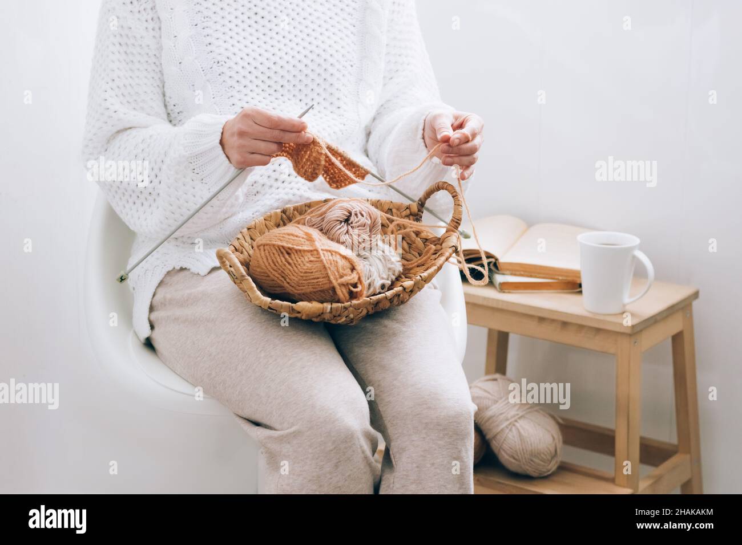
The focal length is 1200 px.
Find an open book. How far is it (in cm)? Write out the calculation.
Pixel: (527, 254)
Endpoints: (462, 241), (579, 264)
Apparent size = √((579 − 462)² + (264 − 241)²) = 119 px
Actual size ≈ 16.9 cm
Distance = focal length × actual size ÷ apparent size = 1200 × 16.9 ÷ 119 = 170.4 cm
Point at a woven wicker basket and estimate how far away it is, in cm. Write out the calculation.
Pixel: (366, 304)
Endpoints: (232, 277), (457, 244)
Apparent size = √((457 − 232)² + (277 − 244)²) = 227 px
Actual size ≈ 24.1 cm
Distance = focal length × actual size ÷ apparent size = 1200 × 24.1 ÷ 227 = 127.4 cm
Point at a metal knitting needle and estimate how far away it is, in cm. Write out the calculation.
Pixel: (190, 216)
Endpoints: (119, 281), (313, 105)
Apparent size = √((313 − 119)² + (281 − 105)²) = 262 px
Actual size ≈ 29.5 cm
Distance = focal length × actual size ÷ apparent size = 1200 × 29.5 ÷ 262 = 135.1 cm
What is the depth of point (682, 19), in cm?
165.2
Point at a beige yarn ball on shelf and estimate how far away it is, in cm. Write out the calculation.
Pixel: (516, 428)
Endpoints: (475, 380), (553, 471)
Apparent size = √((553 − 475)² + (471 − 380)²) = 120 px
Actual size ≈ 16.2 cm
Distance = focal length × actual size ÷ apparent size = 1200 × 16.2 ÷ 120 = 162.0 cm
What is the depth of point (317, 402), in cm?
119.3
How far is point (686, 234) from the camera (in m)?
1.703
